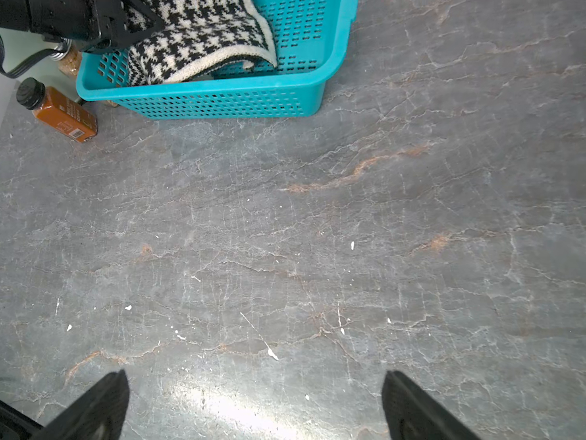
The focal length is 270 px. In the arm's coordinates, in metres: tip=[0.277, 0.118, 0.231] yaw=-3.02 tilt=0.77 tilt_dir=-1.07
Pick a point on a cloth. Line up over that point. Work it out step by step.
Cloth: pixel (216, 32)
Spot straight below the gripper: (323, 329)
Error right in the image ≈ -0.113 m
Error up in the image ≈ 0.350 m
Image right, in the arm's axes = (cos(yaw), sin(yaw)) = (cos(-3.02), sin(-3.02)) = (-0.993, -0.121)
Image up, in the arm's axes = (-sin(yaw), cos(yaw)) = (0.121, -0.993)
Move = error right · image right + error up · image up = -0.113 · (-0.993, -0.121) + 0.350 · (0.121, -0.993) = (0.155, -0.334) m
New position = tip + move = (0.277, 0.118) + (0.155, -0.334) = (0.432, -0.216) m
Distance to move = √(0.155² + (-0.334)²) = 0.368 m
Lined up before moving (within 0.02 m)? 0.368 ≥ 0.02, so no
